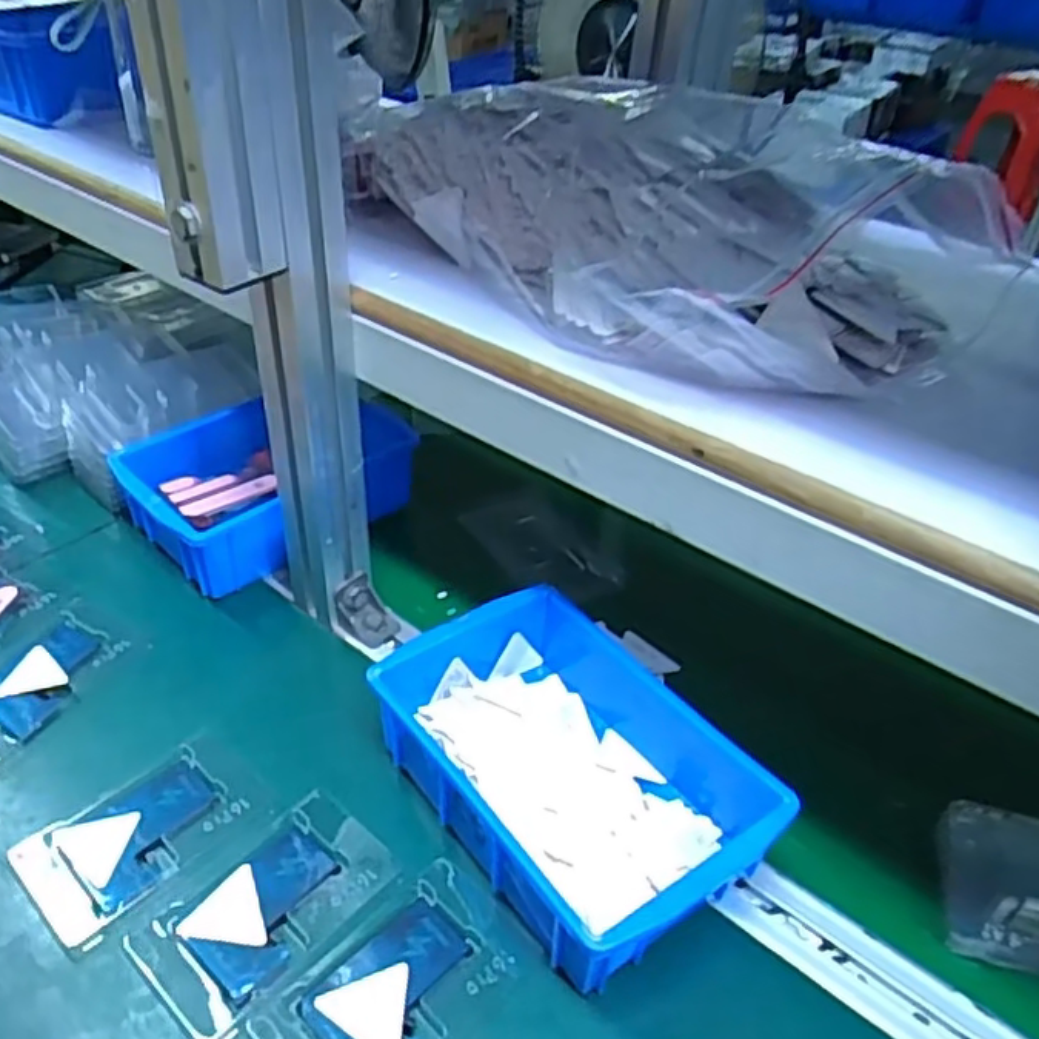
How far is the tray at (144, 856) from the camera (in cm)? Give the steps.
Edges: (34, 908), (243, 769)
Actual span ~ 13.7 cm
Span in the image = sqrt((243 - 34)**2 + (908 - 769)**2) = 251 px
Focal length ~ 890 px
Depth = focal length * actual span / span in the image = 890 * 13.7 / 251 = 48.6 cm
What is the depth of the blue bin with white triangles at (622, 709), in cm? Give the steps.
Edges: (457, 616), (690, 915)
Actual span ~ 20.6 cm
Span in the image = sqrt((690 - 457)**2 + (915 - 616)**2) = 379 px
Depth = focal length * actual span / span in the image = 890 * 20.6 / 379 = 48.4 cm
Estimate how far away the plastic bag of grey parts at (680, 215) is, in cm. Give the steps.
Edges: (354, 180), (1015, 266)
Actual span ~ 36.1 cm
Span in the image = sqrt((1015 - 354)**2 + (266 - 180)**2) = 667 px
Depth = focal length * actual span / span in the image = 890 * 36.1 / 667 = 48.2 cm
